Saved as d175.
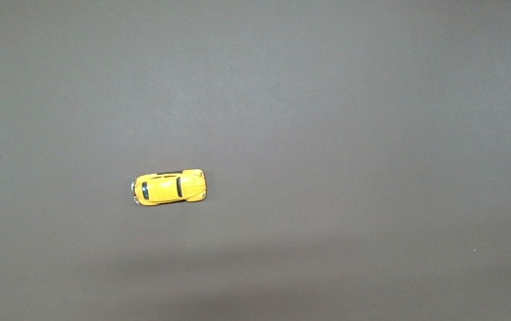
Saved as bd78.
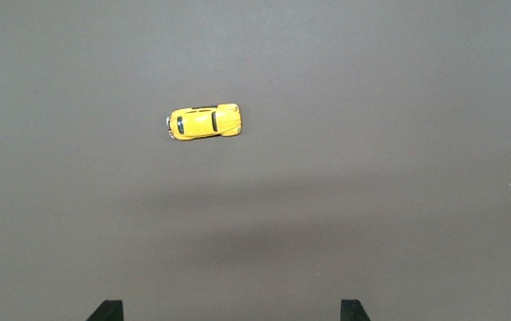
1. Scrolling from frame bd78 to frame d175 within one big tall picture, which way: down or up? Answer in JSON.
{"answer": "up"}
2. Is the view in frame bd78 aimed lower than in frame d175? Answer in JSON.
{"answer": "yes"}
